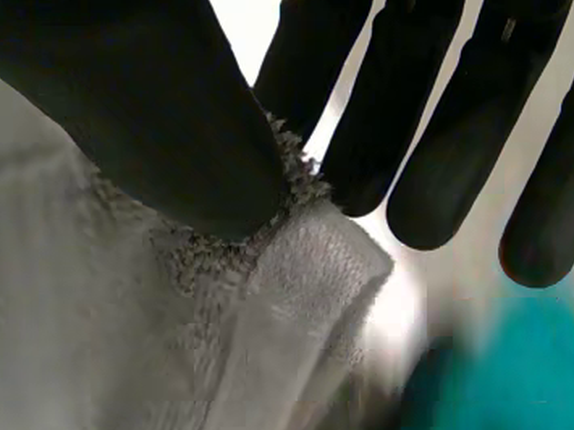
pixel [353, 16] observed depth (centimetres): 13.7
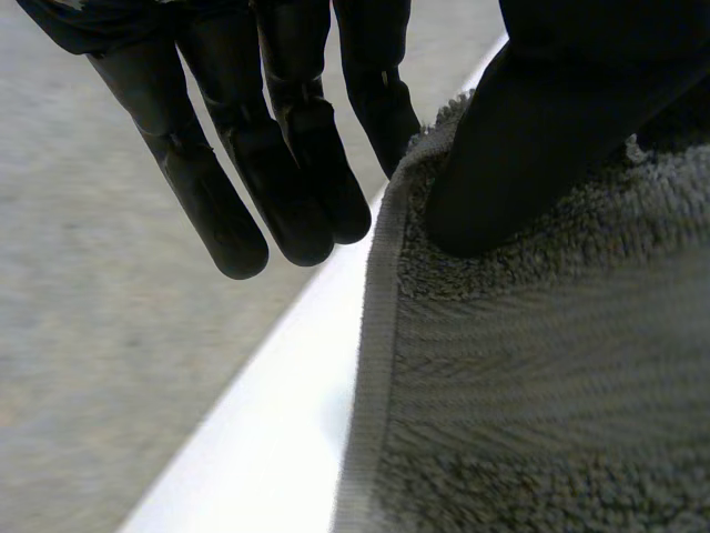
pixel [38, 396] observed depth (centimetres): 37.4
